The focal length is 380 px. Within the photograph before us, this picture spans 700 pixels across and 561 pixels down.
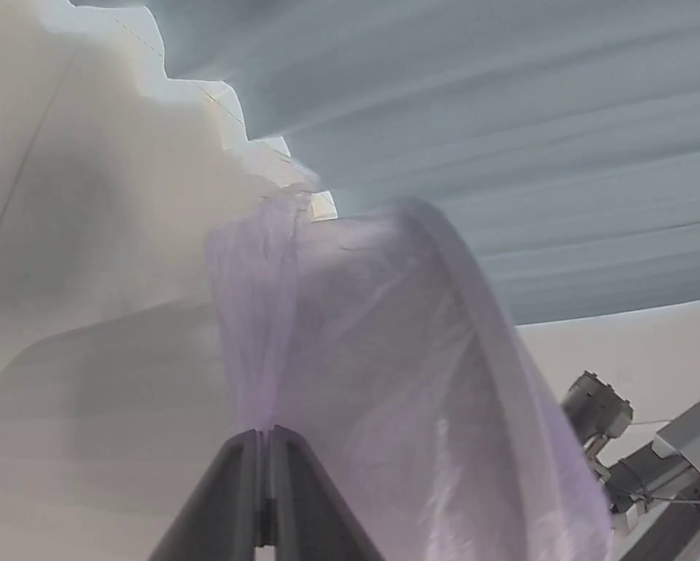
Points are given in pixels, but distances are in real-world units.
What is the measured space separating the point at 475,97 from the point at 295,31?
13.44 inches

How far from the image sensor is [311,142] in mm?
788

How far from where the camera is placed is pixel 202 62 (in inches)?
19.76

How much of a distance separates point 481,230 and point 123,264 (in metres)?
0.926

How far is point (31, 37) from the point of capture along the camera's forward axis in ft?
1.039

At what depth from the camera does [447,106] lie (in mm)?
670

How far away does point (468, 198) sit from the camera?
0.906m

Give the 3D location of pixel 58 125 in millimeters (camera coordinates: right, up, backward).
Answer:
(-369, 199, -365)

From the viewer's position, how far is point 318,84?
23.44 inches

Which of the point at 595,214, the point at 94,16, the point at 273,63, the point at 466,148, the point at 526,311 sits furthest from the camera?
the point at 526,311

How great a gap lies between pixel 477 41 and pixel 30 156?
25.15 inches

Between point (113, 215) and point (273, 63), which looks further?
point (273, 63)

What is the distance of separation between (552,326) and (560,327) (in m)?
0.046

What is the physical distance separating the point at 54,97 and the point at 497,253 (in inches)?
47.58

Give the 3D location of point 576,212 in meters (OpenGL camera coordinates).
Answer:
(0.613, 0.165, -0.959)

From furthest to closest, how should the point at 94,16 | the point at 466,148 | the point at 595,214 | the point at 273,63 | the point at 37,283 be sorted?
1. the point at 595,214
2. the point at 466,148
3. the point at 273,63
4. the point at 94,16
5. the point at 37,283

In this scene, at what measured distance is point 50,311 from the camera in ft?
1.155

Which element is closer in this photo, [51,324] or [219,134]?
[51,324]

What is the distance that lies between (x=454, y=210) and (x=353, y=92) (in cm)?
49.1

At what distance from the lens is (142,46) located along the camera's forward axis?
47.9 cm

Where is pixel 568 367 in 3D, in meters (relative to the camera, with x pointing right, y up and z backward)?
(1.154, -0.461, -1.902)

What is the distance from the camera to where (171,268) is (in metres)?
0.544

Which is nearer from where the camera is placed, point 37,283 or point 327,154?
point 37,283
